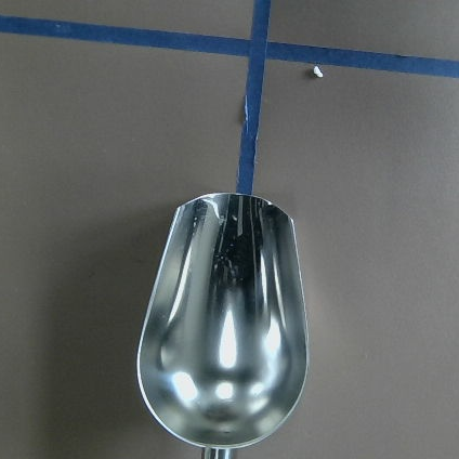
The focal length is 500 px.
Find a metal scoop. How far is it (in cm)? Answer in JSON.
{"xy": [223, 346], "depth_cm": 29.8}
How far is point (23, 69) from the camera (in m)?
0.310
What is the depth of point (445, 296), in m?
0.326
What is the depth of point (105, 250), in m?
0.321
